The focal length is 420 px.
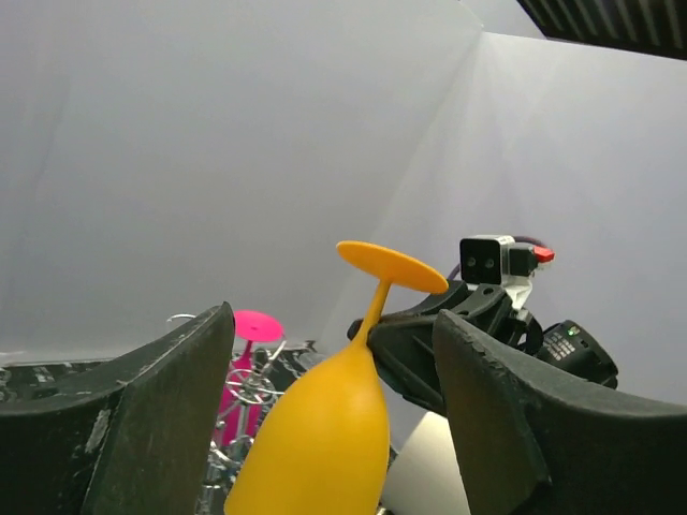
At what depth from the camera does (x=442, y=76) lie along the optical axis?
1037 millimetres

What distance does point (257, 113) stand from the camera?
815 millimetres

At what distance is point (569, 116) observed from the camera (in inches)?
31.89

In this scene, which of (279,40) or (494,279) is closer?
(494,279)

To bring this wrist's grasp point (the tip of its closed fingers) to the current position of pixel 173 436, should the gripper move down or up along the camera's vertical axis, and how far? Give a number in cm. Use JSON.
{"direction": "down", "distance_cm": 2.1}

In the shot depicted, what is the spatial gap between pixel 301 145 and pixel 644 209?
655 millimetres

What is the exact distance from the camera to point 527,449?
73 mm

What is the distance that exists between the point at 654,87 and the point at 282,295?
2.897 feet

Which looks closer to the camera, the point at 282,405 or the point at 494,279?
the point at 282,405

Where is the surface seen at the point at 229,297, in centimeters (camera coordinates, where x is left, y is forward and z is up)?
(25.5, 100.8, -8.9)

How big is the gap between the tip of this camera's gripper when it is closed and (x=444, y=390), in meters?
0.046

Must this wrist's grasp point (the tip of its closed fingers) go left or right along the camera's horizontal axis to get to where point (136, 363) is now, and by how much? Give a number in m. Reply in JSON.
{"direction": "left", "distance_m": 0.042}

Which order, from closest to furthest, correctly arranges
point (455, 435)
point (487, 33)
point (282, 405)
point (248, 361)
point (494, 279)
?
point (455, 435) → point (282, 405) → point (494, 279) → point (248, 361) → point (487, 33)

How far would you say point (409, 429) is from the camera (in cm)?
100.4

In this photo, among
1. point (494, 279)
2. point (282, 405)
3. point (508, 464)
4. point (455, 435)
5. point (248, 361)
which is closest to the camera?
point (508, 464)

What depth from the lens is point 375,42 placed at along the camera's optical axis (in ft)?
2.893

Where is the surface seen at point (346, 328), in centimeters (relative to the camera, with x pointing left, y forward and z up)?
(-3.0, 122.2, -19.8)

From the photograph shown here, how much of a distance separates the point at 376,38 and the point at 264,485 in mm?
893

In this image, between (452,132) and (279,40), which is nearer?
(279,40)

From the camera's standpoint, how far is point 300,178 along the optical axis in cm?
95.3

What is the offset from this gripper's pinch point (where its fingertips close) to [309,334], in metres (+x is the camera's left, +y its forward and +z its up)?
(0.076, 1.111, -0.201)

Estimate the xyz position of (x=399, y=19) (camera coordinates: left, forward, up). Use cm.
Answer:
(-13.6, 88.7, 51.2)

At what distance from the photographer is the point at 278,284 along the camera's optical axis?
1085mm

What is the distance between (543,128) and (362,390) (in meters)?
0.812

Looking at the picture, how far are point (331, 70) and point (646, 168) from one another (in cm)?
60.7

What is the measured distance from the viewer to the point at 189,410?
0.345 feet

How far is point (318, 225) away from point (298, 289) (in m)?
0.190
